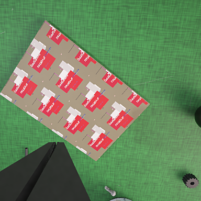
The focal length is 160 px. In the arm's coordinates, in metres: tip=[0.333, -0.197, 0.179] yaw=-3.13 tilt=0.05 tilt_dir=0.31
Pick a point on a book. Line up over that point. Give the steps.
Book: at (72, 93)
Going straight down, the gripper lands at: (76, 100)
Offset right in the image ≈ -0.006 m
Offset up in the image ≈ 0.011 m
Image right, in the arm's axes = (cos(yaw), sin(yaw)) = (cos(-3.13), sin(-3.13)) = (-1.000, -0.012)
Image up, in the arm's axes = (-sin(yaw), cos(yaw)) = (0.012, -1.000)
Move = offset right · image right + offset up · image up = -0.006 · (-1.000, -0.012) + 0.011 · (0.012, -1.000) = (0.006, -0.011) m
New position = tip + move = (0.333, -0.197) + (0.006, -0.011) = (0.339, -0.208) m
Length of the move = √(0.006² + (-0.011)²) = 0.013 m
Lined up already (within 0.02 m)? 0.013 < 0.02, so yes
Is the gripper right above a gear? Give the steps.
Gear: at (190, 180)
Going straight down, the gripper lands at: (76, 100)
Offset right in the image ≈ 0.200 m
Offset up in the image ≈ -0.146 m
Image right, in the arm's axes = (cos(yaw), sin(yaw)) = (cos(-3.13), sin(-3.13)) = (-1.000, -0.012)
Image up, in the arm's axes = (-sin(yaw), cos(yaw)) = (0.012, -1.000)
Move = offset right · image right + offset up · image up = 0.200 · (-1.000, -0.012) + (-0.146) · (0.012, -1.000) = (-0.202, 0.144) m
New position = tip + move = (0.333, -0.197) + (-0.202, 0.144) = (0.131, -0.053) m
Length of the move = √((-0.202)² + 0.144²) = 0.248 m
Lined up (within 0.02 m)? 0.248 ≥ 0.02, so no
